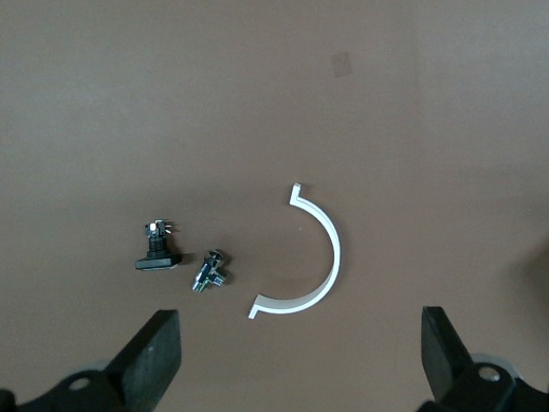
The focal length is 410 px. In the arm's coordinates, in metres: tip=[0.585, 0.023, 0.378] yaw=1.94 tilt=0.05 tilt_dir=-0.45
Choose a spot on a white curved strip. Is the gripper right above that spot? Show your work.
White curved strip: at (335, 252)
Where the gripper would land: (333, 172)
Error right in the picture ~ 0.003 m
Error up in the picture ~ -0.107 m
Picture right, in the arm's axes = (cos(yaw), sin(yaw)) = (cos(1.94), sin(1.94)) = (-0.361, 0.933)
Picture up, in the arm's axes = (-sin(yaw), cos(yaw)) = (-0.933, -0.361)
Move = error right * picture right + error up * picture up = 0.003 * (-0.361, 0.933) + (-0.107) * (-0.933, -0.361) = (0.099, 0.041) m
Goal = tip + move = (0.585, 0.023) + (0.099, 0.041) = (0.684, 0.064) m
Length of the move = sqrt(0.099**2 + 0.041**2) = 0.107 m
Lined up (within 0.02 m)? 0.107 >= 0.02, so no
